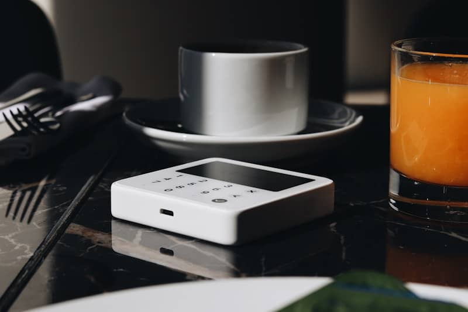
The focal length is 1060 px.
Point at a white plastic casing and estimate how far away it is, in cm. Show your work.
Location: (217, 214)
Opposite edges: (110, 200), (331, 205)
Size in the image = √((331 - 110)² + (205 - 200)²) = 221 px
Physical size ≈ 11.3 cm
Depth = focal length · physical size / size in the image = 1060 · 11.3 / 221 = 54.2 cm
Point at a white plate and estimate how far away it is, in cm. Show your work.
Location: (243, 147)
Opposite edges: (130, 128), (355, 128)
Size in the image = 355 - 130 = 225 px
Physical size ≈ 13.6 cm
Depth = focal length · physical size / size in the image = 1060 · 13.6 / 225 = 64.1 cm
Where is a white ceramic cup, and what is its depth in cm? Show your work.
Location: (243, 88)
Opposite edges: (179, 88), (308, 88)
Size in the image = 308 - 179 = 129 px
Physical size ≈ 7.9 cm
Depth = focal length · physical size / size in the image = 1060 · 7.9 / 129 = 64.9 cm
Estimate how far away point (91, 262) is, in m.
0.502
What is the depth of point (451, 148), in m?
0.556
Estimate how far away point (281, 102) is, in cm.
65.2
